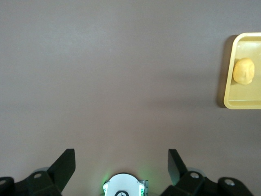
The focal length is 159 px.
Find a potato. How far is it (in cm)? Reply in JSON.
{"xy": [243, 71], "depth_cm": 53.2}
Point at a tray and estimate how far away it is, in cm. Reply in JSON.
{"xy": [228, 98], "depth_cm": 58.1}
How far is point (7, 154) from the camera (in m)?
0.706
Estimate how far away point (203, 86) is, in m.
0.586
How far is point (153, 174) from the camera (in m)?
0.701
